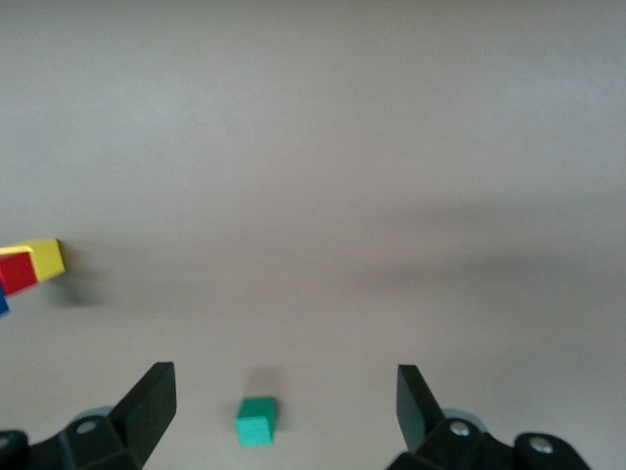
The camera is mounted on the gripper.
Let me know whether the green cube @ (255, 421) exceeds 4 cm in width.
a) Yes
b) No
a
Length of the straight line joining the red cube @ (18, 276) and the yellow cube @ (44, 250)?
a) 5 cm
b) 22 cm
c) 11 cm
a
